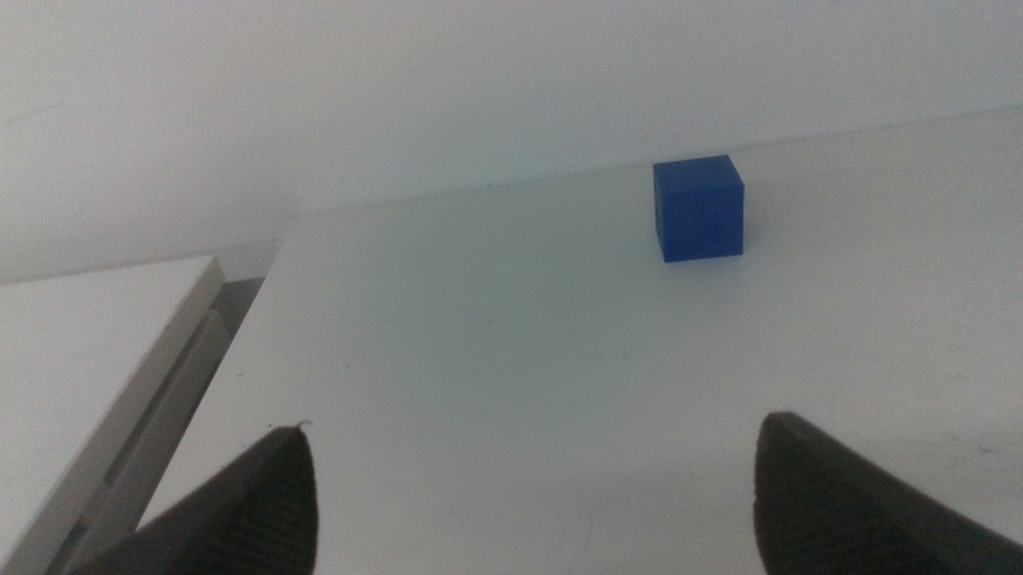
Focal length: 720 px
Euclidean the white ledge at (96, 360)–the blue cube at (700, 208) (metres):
0.405
